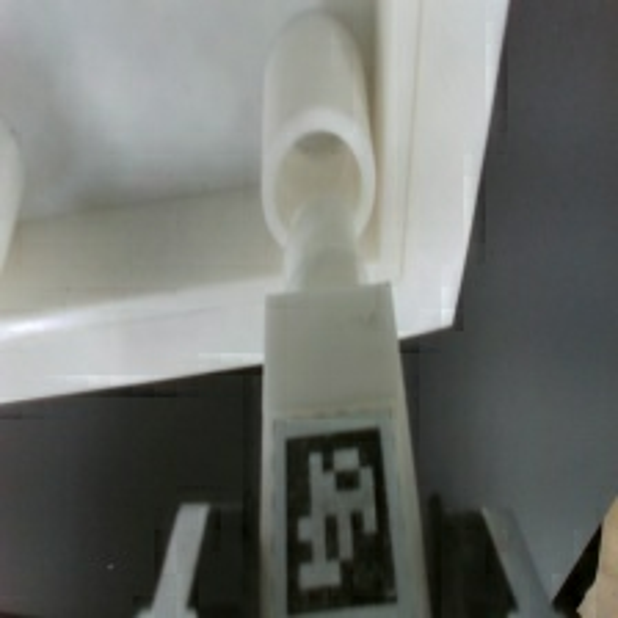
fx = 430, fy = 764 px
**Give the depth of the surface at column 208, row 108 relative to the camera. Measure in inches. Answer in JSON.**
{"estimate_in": 5.6}

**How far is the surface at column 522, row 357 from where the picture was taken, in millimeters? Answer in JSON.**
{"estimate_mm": 223}

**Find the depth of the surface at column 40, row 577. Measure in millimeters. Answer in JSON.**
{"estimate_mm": 310}

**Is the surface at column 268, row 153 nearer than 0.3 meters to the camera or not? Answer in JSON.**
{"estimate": true}

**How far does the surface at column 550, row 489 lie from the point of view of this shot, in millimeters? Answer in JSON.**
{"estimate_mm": 294}

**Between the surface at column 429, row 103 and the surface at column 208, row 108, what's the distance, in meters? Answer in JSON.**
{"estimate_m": 0.071}

